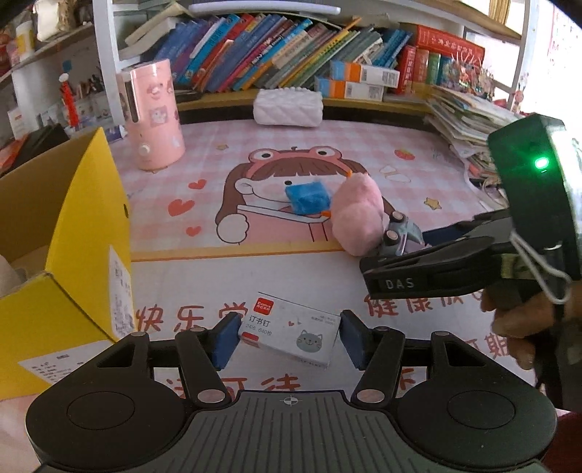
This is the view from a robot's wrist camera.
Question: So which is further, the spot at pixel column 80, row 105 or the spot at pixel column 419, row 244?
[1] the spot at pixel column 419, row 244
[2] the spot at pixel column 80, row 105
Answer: 2

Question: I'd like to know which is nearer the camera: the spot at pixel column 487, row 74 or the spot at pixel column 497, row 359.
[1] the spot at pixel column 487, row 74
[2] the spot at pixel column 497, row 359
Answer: 2

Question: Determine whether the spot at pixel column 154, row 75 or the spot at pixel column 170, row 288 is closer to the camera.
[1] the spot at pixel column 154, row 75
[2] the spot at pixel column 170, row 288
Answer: 2

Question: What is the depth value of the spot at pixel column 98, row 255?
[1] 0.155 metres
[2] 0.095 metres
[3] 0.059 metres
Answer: 1

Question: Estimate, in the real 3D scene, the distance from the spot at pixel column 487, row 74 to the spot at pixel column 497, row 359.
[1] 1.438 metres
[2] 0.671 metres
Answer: 2

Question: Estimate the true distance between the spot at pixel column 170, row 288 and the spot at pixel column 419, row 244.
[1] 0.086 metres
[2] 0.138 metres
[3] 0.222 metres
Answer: 3

